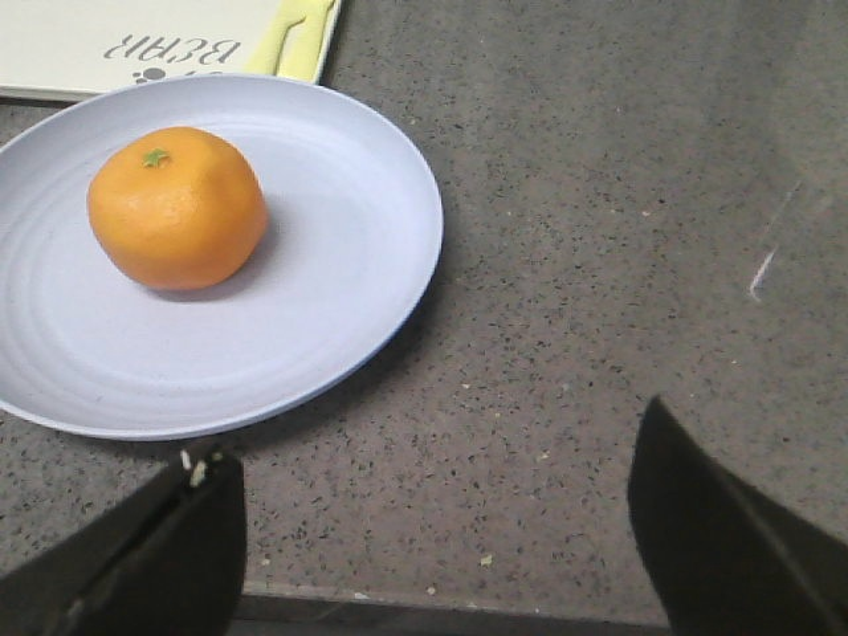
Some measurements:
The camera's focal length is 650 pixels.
how much further does the gripper need to advance to be level with the orange at [178, 212]
(Unit: centimeters) Digits only.
=> 16.2
The gripper must shift which way to line up with the plate at [113, 358], left or right?
=> left
What is the remaining forward travel for the fingers to reach the plate at [113, 358]? (Unit: centimeters) Digits only.
=> 15.9
How far do I shift left or right to line up with the orange at [178, 212]? (Unit: centimeters)
=> left 10.2
